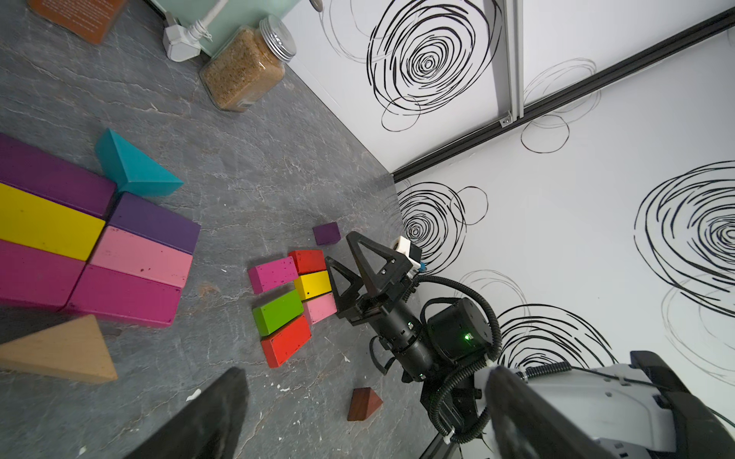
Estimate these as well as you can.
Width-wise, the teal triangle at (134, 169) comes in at 3 cm.
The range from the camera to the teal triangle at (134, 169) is 20 cm.
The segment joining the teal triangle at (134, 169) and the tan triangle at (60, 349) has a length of 12 cm.
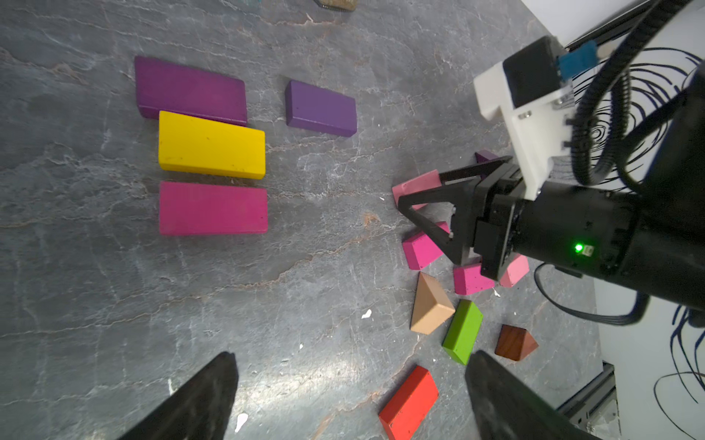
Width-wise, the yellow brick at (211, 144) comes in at 3 cm.
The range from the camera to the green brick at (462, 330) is 27 cm.
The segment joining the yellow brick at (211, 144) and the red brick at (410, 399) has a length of 25 cm.
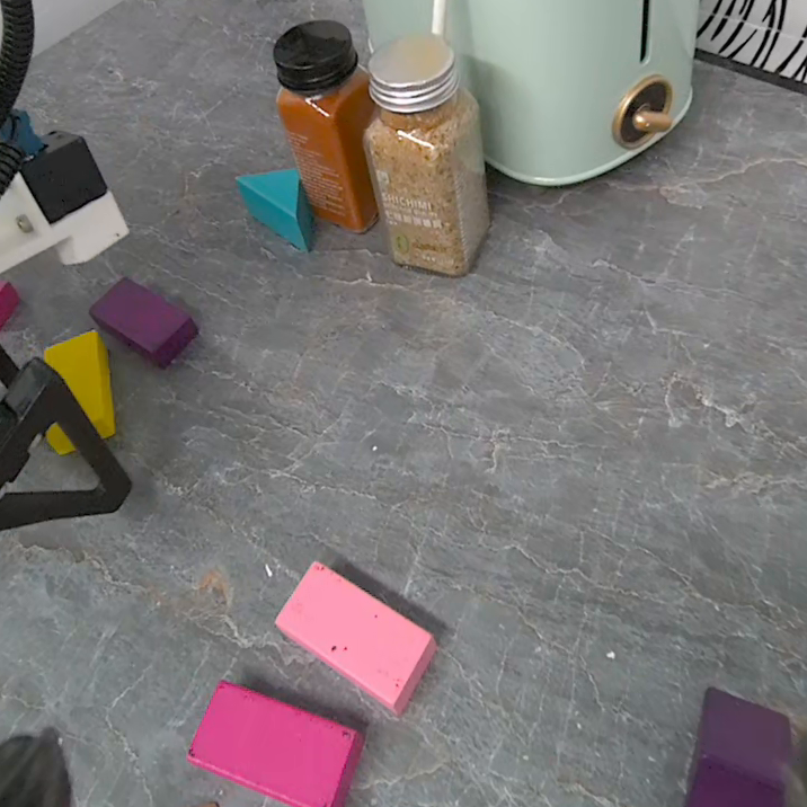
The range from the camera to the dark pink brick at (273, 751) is 28 cm.
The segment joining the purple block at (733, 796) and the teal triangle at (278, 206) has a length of 34 cm.
